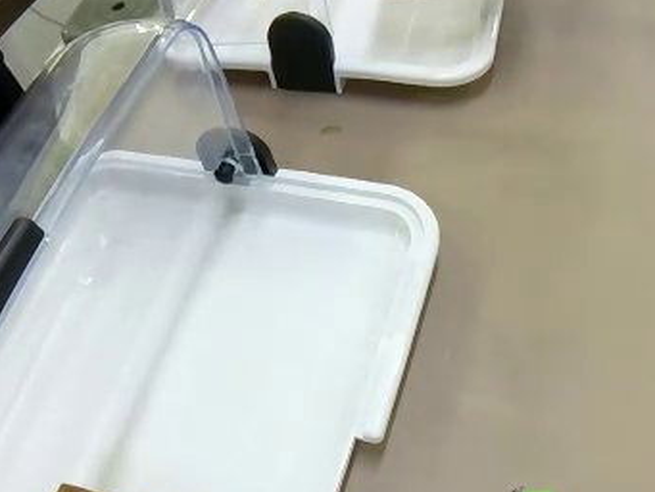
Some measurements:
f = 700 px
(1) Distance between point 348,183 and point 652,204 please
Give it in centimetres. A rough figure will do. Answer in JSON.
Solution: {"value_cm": 23}
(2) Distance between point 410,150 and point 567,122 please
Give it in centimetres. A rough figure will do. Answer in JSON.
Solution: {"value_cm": 13}
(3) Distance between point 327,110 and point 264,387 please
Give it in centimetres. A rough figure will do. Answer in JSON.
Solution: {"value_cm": 25}
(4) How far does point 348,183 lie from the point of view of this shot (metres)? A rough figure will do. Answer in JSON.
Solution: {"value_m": 0.49}
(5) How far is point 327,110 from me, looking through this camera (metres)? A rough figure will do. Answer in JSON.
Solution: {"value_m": 0.57}
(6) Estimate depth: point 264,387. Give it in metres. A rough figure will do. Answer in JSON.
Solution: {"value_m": 0.43}
